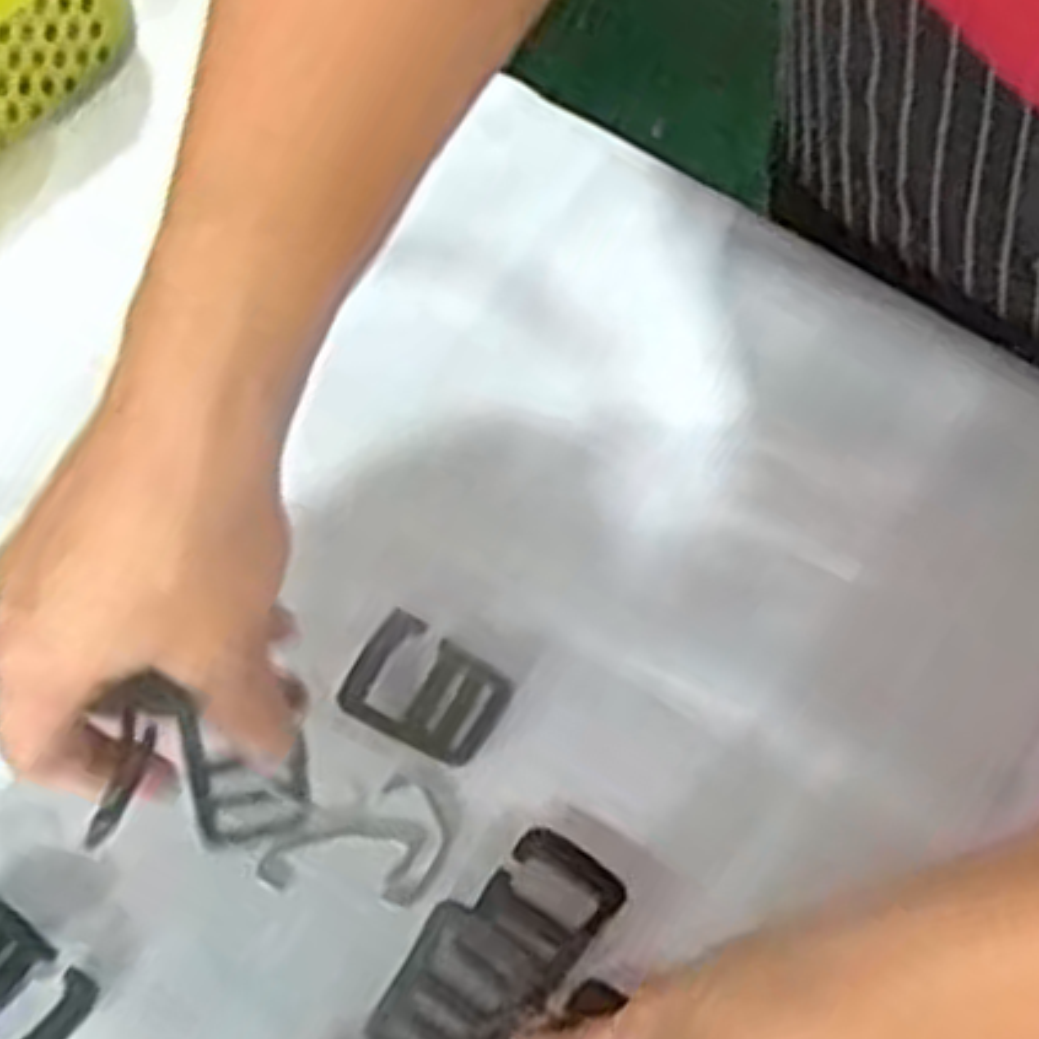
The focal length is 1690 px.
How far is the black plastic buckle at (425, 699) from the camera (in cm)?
47.7
